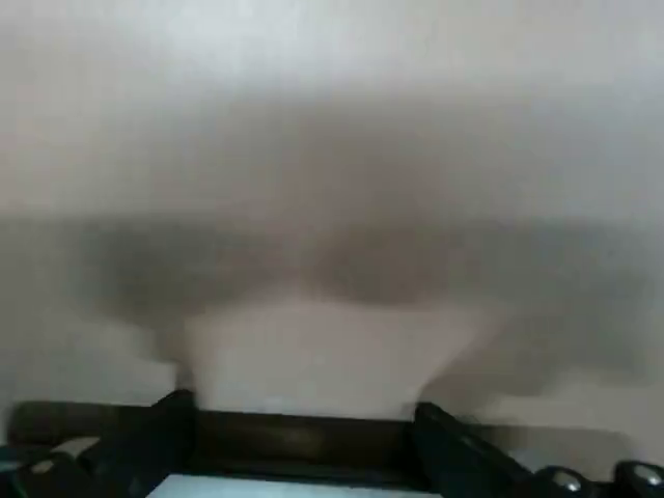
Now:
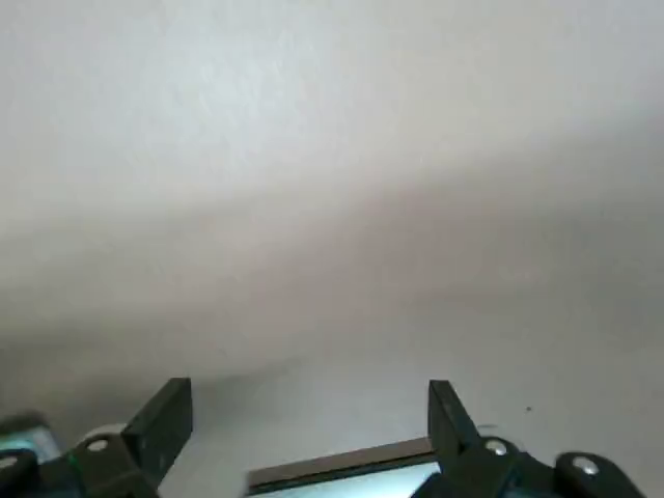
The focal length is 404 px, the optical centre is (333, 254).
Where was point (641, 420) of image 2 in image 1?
out of view
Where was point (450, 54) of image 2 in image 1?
out of view
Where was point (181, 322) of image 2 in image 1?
out of view
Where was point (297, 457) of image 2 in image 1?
out of view
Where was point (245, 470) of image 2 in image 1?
out of view
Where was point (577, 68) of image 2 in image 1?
out of view
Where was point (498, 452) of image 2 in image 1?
on the gripper
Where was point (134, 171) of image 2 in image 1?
out of view
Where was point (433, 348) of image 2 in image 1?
out of view
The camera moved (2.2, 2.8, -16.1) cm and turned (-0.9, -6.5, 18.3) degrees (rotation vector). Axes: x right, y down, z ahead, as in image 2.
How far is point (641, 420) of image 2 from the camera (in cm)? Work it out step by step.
Same point in image 1: out of view, so can't triangulate
Depth by eye ≈ 29.1 cm
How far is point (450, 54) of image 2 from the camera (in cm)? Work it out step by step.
Same point in image 1: out of view, so can't triangulate
Depth by eye ≈ 24.0 cm
